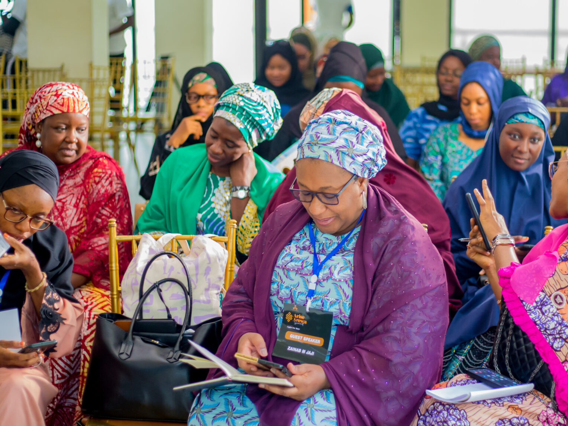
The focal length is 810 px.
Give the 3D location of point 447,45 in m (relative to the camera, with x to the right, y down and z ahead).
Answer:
(2.01, -2.07, 9.81)

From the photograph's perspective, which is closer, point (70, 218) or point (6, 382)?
point (6, 382)

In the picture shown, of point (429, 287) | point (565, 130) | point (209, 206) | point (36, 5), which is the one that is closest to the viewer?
point (429, 287)

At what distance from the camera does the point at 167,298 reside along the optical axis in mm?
2531

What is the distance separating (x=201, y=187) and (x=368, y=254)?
3.67 ft

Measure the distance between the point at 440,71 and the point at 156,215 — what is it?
2988mm

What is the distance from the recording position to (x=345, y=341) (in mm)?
2049

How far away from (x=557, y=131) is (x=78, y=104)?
115 inches

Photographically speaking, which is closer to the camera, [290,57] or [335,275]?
[335,275]

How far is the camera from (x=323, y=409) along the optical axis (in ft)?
6.34

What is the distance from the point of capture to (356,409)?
1.94 metres

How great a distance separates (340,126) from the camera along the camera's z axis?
2.02 m

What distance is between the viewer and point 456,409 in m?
1.93

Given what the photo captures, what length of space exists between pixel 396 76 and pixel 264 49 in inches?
90.4

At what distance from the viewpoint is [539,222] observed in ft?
9.70

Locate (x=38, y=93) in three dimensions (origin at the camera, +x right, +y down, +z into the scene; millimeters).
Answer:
(-878, -431, 2968)

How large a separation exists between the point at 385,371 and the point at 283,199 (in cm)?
91

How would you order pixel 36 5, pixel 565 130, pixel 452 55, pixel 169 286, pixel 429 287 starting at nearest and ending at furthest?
pixel 429 287 < pixel 169 286 < pixel 565 130 < pixel 452 55 < pixel 36 5

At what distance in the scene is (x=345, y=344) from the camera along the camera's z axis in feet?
6.72

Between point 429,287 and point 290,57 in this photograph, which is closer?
point 429,287

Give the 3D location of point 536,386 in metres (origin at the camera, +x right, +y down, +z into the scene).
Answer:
(0.66, 0.45, 2.08)

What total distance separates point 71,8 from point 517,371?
6885 millimetres

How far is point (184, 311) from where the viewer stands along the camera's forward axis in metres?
2.54
